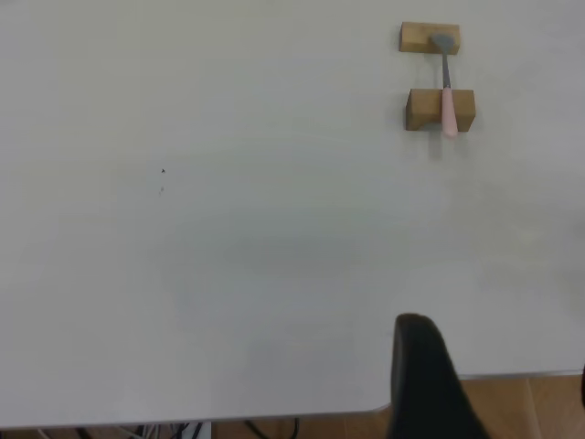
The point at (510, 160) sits 0.552 meters from the camera.
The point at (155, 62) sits 0.619 meters from the camera.
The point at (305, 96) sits 0.593 meters from the camera.
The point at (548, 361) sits 0.466 meters from the camera.
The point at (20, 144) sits 0.575 meters from the camera.
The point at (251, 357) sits 0.473 meters from the camera.
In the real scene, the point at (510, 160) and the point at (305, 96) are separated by 0.217 meters, point to point.
